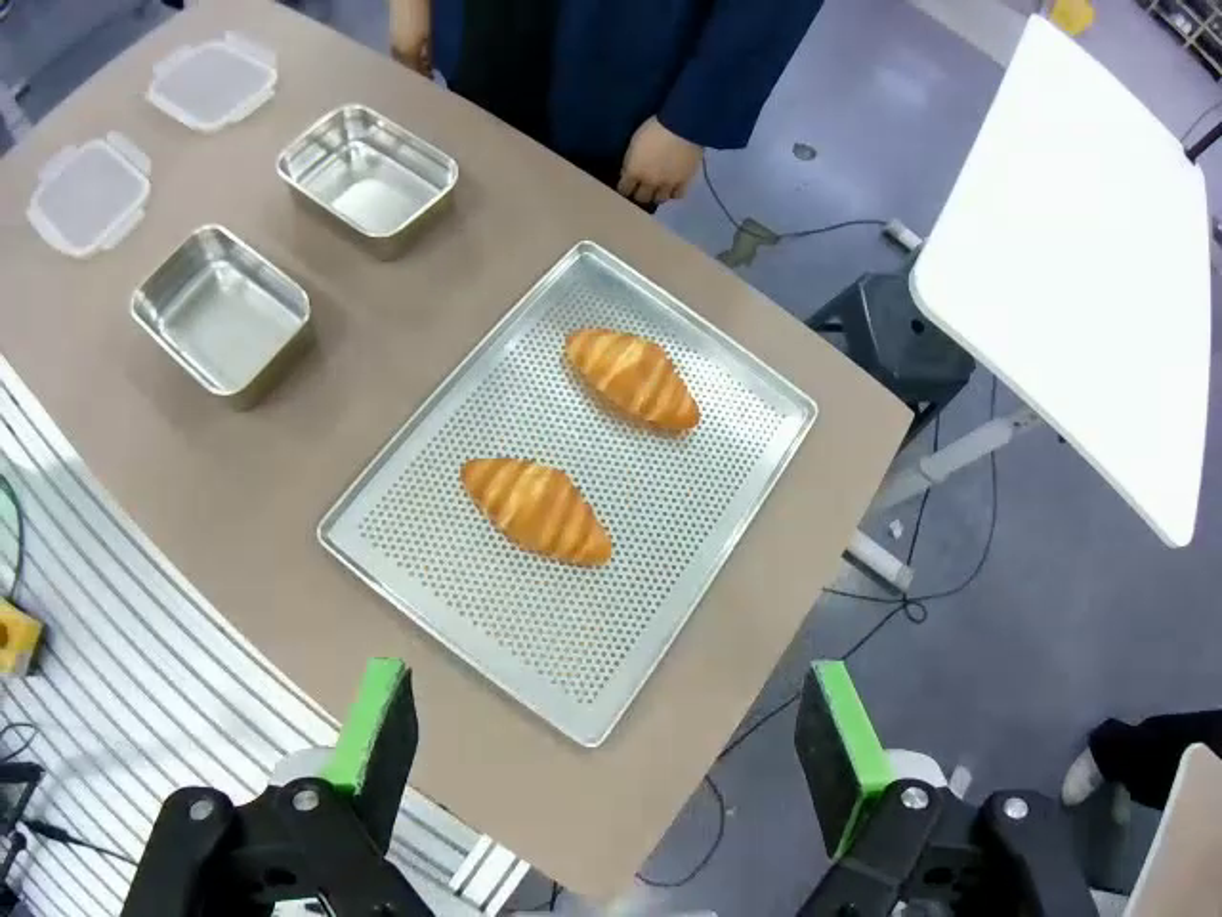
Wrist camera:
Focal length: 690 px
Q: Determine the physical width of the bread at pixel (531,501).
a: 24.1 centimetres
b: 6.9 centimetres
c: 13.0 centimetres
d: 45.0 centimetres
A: b
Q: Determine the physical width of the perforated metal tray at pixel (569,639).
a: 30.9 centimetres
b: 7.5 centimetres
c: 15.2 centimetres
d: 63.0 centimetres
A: a
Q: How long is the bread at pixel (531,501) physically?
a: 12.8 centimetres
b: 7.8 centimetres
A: a
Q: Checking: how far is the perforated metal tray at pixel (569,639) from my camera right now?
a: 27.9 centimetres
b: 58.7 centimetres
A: b
